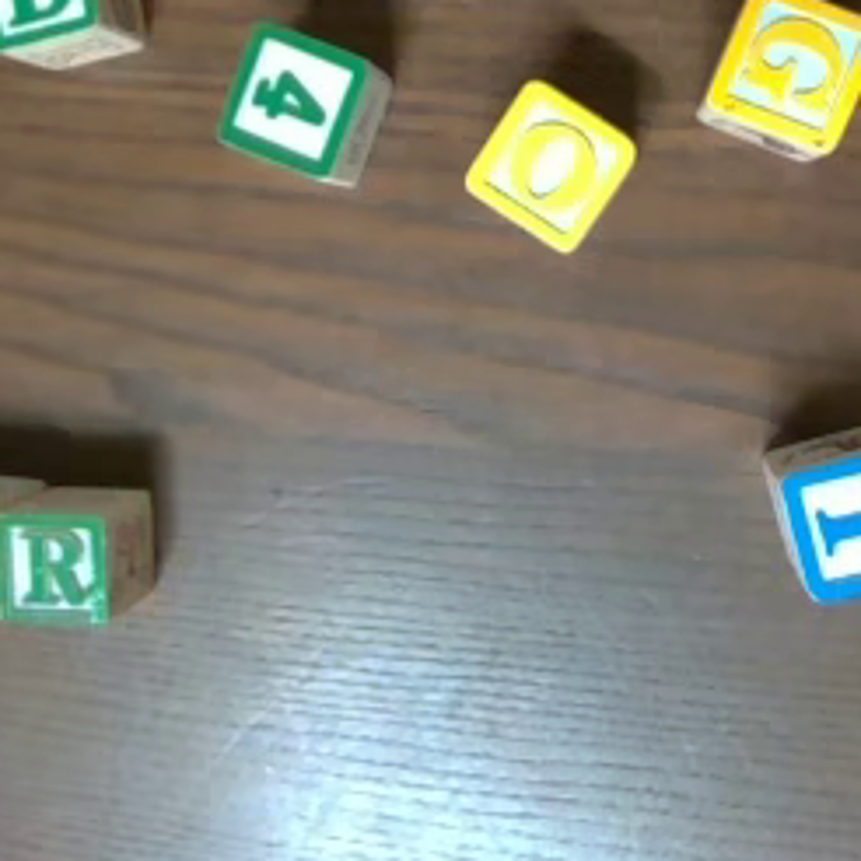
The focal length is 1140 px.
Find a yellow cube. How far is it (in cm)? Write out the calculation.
Position in the image: (554, 162)
Opposite edges: (514, 223), (588, 112)
Span in pixels = √((588 − 514)² + (223 − 112)²) = 133 px
Physical span ≈ 3.0 cm
Depth = focal length × physical span / span in pixels = 1140 × 3.0 / 133 = 25.7 cm
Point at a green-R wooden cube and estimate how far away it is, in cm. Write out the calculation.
Position in the image: (306, 110)
Opposite edges: (286, 165), (329, 46)
Span in pixels = √((329 − 286)² + (165 − 46)²) = 127 px
Physical span ≈ 2.9 cm
Depth = focal length × physical span / span in pixels = 1140 × 2.9 / 127 = 26.0 cm
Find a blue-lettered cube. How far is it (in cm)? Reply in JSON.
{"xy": [848, 495], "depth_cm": 25.1}
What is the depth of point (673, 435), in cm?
28.6
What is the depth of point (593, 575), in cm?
29.2
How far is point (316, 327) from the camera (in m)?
0.299
